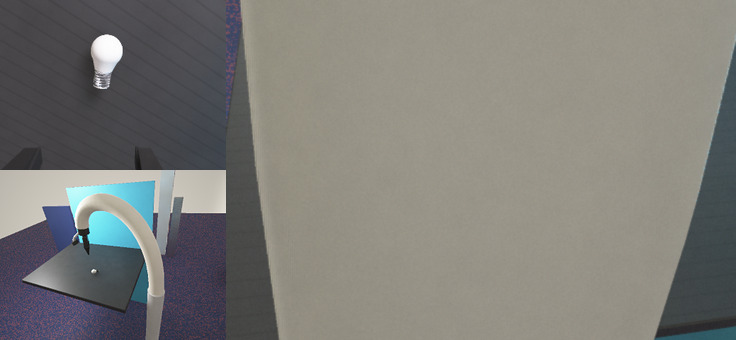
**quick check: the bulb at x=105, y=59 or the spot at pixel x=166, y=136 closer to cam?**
the bulb at x=105, y=59

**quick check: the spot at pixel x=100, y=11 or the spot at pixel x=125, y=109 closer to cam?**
the spot at pixel x=100, y=11

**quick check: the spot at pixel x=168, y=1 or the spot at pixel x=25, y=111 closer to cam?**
the spot at pixel x=168, y=1

